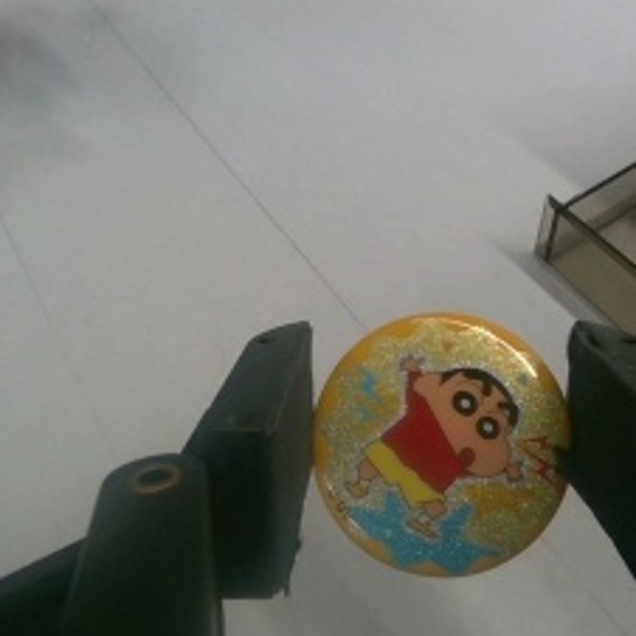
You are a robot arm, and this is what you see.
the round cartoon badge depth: 3.3 inches.
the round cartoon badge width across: 1.4 inches.
